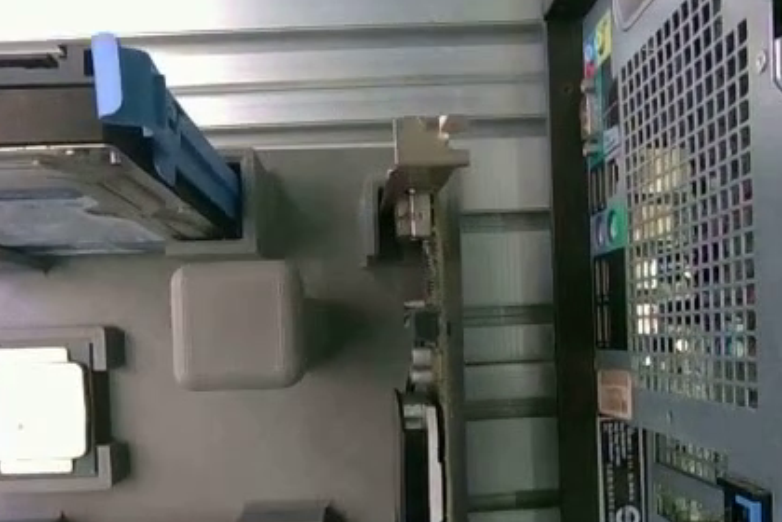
the grey block at (237, 310) physical width (m) ... 0.03
